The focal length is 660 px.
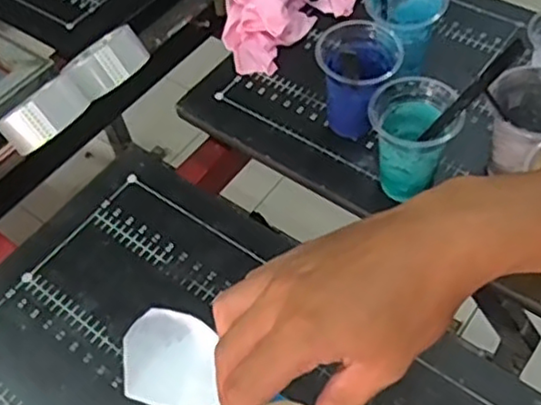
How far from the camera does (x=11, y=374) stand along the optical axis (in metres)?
0.63

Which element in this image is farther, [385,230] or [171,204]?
[171,204]

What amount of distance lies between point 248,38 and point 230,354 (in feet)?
1.98

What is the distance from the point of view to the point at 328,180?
29.24 inches

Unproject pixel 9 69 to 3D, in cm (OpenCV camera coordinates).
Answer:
(-34.9, -17.8, 87.3)

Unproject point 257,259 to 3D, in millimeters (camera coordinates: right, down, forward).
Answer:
(-13, 59, 688)

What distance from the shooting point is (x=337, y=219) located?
71.0 centimetres

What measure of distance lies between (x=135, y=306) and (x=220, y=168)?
233mm

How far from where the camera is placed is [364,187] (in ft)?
2.41

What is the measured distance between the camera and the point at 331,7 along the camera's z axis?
0.90 metres

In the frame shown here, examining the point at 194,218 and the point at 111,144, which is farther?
the point at 111,144

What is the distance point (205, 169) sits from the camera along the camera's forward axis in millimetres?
835

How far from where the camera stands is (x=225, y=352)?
1.091ft

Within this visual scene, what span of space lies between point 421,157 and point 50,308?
1.312 ft

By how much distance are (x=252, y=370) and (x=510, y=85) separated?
46.3 cm

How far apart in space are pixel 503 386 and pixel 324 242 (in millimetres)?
341

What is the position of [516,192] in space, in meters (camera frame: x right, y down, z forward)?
(0.117, -0.005, 0.316)

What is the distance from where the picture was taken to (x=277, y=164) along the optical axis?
0.76m

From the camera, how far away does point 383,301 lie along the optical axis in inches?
11.79

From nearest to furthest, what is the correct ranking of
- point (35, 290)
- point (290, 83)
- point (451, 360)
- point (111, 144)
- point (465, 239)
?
1. point (465, 239)
2. point (451, 360)
3. point (35, 290)
4. point (290, 83)
5. point (111, 144)

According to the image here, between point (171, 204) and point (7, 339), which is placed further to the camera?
point (171, 204)

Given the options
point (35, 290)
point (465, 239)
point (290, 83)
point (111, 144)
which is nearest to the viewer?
point (465, 239)

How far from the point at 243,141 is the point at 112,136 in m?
1.05
